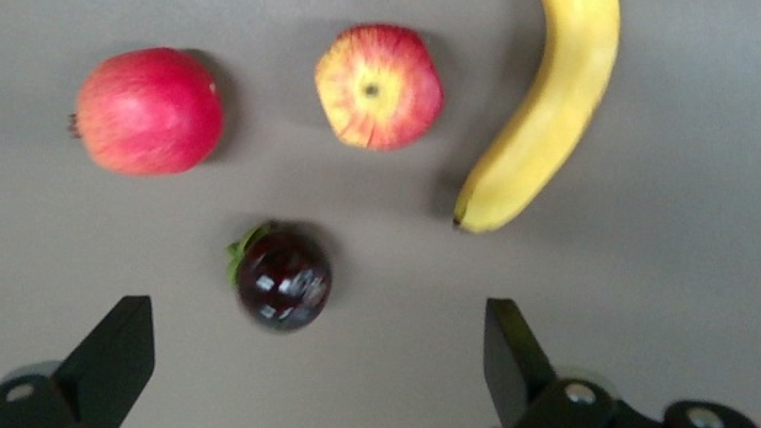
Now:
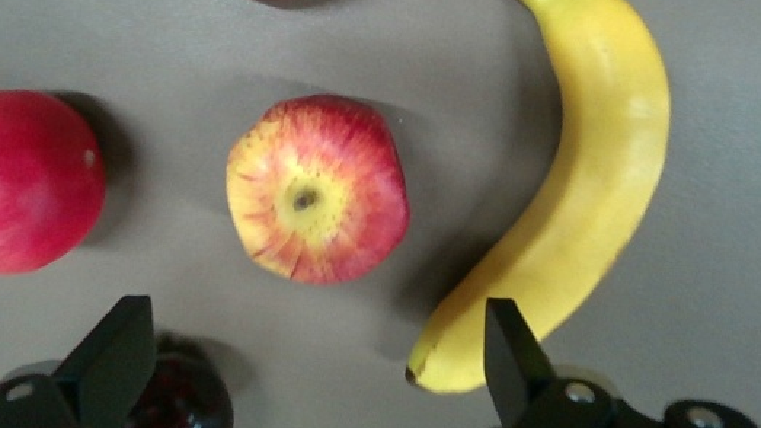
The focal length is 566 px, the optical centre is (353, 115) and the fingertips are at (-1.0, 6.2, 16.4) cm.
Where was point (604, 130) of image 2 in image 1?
[573, 26]
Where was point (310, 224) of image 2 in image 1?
[377, 105]
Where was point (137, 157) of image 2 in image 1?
[240, 90]
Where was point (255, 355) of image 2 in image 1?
[341, 226]
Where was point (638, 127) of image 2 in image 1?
[596, 20]
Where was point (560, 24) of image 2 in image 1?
out of view
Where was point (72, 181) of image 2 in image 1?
[206, 104]
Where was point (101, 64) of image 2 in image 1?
[206, 26]
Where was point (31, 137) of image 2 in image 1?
[179, 74]
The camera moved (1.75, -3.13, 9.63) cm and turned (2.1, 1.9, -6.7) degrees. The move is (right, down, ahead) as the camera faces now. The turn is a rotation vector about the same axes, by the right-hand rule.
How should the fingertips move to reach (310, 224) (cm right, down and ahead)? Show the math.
Match in image 1: (377, 105)
Lens distortion: small
Corrected for the turn = (377, 105) rotated by (-2.1, -1.9, 6.7) degrees = (358, 127)
Disparity in y = 127 − 224 = -97 px
Pixels from centre = 127 − 115 = 12 px
Depth = (focal length × move down − pixels from centre × move ahead) / disparity = (566 × (-3.13) − 12 × 9.63) / (-97) = (-1771.58 − 115.56) / (-97) = -1887.14 / (-97) = 19.5 cm
Right of the camera = (x − centre x) × depth / focal length = (310 − 353) × 19.5 / 566 = -1.5 cm
Down from the camera = (y − centre y) × depth / focal length = (224 − 115) × 19.5 / 566 = 3.8 cm
From the fingertips = (right, down, depth) − fingertips = (-1.5, 3.8, 19.5) − (-1.0, 6.2, 16.4) = (-0.5, -2.4, 3.1) cm
Would the fingertips close on that exact spot? no
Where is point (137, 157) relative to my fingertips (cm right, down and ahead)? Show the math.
Match in image 1: (240, 90)
Lens distortion: small
Corrected for the turn = (240, 90) rotated by (-2.1, -1.9, 6.7) degrees = (223, 96)
Disparity in x = 223 − 137 = 86 px
Pixels from centre = 223 − 353 = -130 px
Depth = (focal length × move right − pixels from centre × move ahead) / disparity = (566 × 1.75 − (-130) × 9.63) / 86 = (990.5 − (-1251.9)) / 86 = 2242.4 / 86 = 26.1 cm
Right of the camera = (x − centre x) × depth / focal length = (137 − 353) × 26.1 / 566 = -10.0 cm
Down from the camera = (y − centre y) × depth / focal length = (157 − 115) × 26.1 / 566 = 1.9 cm
From the fingertips = (right, down, depth) − fingertips = (-10.0, 1.9, 26.1) − (-1.0, 6.2, 16.4) = (-9.0, -4.3, 9.7) cm
Would the fingertips close on that exact spot? no
